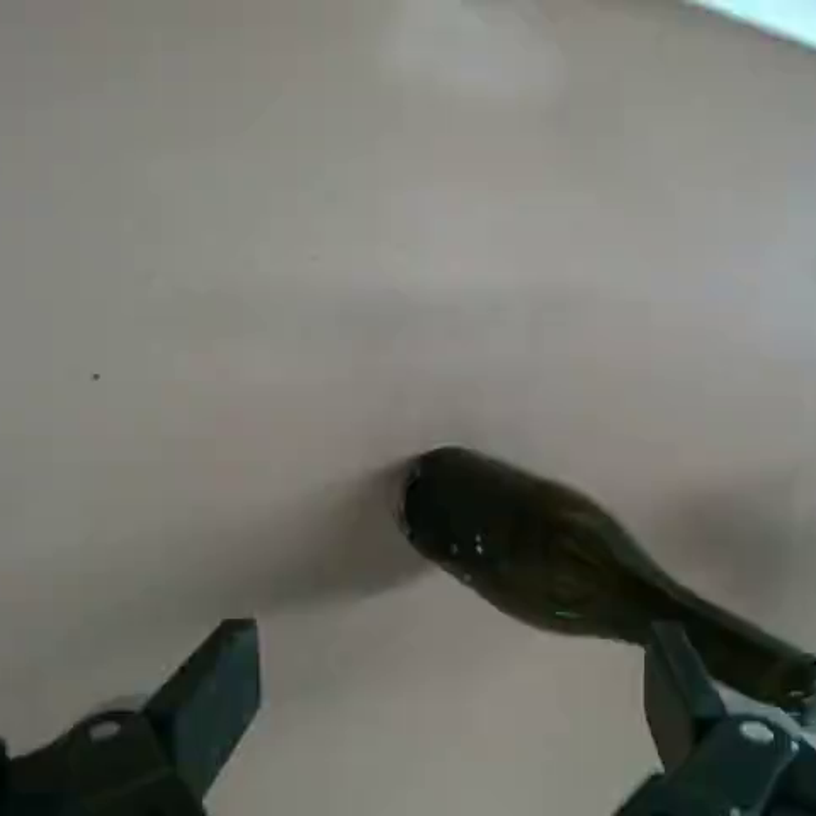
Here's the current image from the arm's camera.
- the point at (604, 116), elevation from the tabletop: 0.0 centimeters
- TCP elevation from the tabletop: 28.9 centimeters
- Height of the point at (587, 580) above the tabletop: 17.1 centimeters
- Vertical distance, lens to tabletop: 41.5 centimeters
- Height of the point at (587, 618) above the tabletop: 17.5 centimeters
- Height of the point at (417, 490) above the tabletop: 1.9 centimeters
